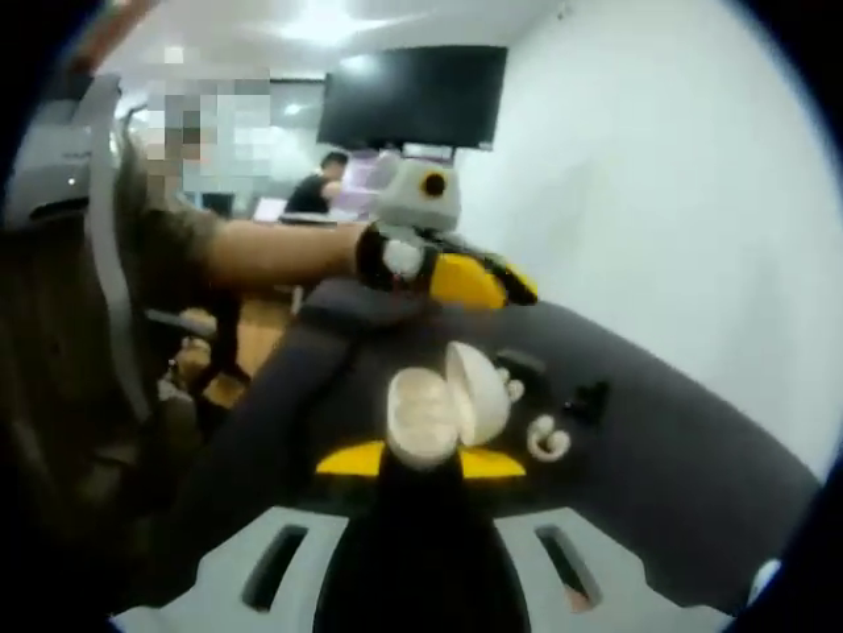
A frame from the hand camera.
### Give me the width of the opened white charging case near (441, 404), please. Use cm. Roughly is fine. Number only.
5

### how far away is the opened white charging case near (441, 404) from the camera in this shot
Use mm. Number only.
119

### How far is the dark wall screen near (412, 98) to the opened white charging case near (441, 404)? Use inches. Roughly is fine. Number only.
34

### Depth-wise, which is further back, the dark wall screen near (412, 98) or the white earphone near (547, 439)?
dark wall screen

